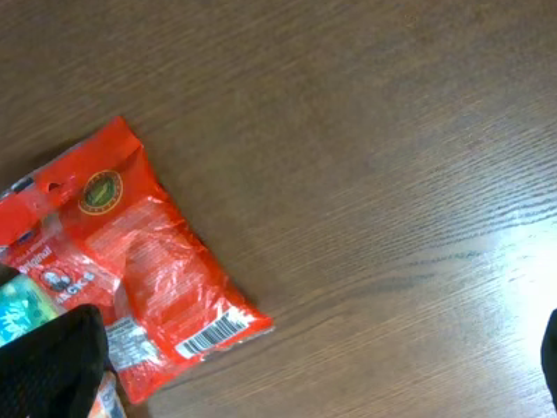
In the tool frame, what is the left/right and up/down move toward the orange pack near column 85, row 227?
Aligning the claw with the orange pack near column 85, row 227 in the gripper's frame takes 14.1 cm to the left and 7.3 cm down.
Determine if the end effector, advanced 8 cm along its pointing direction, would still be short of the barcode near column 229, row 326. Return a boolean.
true
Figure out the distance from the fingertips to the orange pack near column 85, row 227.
The fingertips are 22.1 cm from the orange pack near column 85, row 227.
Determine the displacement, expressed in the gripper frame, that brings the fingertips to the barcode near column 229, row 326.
The fingertips will meet the barcode near column 229, row 326 after a gripper-frame move of 6.0 cm to the left, 14.0 cm down and 14.5 cm forward.
